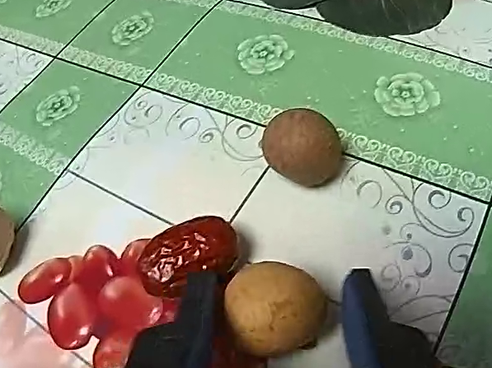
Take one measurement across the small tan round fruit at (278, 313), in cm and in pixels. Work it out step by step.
True size ≈ 2.3 cm
Opposite edges: (271, 260), (284, 355)
Apparent size = sqrt((284 - 271)^2 + (355 - 260)^2) = 96 px
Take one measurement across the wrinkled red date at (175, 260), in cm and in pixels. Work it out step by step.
True size ≈ 2.8 cm
Opposite edges: (141, 276), (236, 233)
Apparent size = sqrt((236 - 141)^2 + (276 - 233)^2) = 104 px
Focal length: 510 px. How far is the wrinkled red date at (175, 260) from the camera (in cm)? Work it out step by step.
Distance = focal length * true size / apparent size = 510 * 2.8 / 104 = 13.7 cm
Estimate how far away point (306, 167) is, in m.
0.144
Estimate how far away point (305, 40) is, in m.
0.198
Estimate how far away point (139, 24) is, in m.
0.223
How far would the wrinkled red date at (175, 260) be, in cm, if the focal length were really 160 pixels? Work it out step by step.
Distance = focal length * true size / apparent size = 160 * 2.8 / 104 = 4.3 cm
